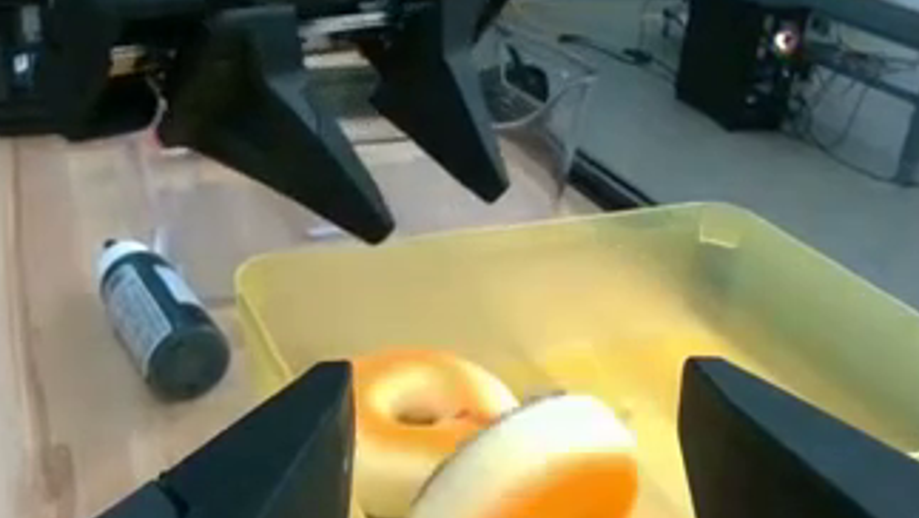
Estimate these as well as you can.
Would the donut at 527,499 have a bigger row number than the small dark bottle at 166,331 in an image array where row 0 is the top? yes
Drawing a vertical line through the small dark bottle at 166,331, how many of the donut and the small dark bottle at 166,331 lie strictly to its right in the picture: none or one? one
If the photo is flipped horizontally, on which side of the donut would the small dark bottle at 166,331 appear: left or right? right
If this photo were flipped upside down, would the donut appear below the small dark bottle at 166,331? no
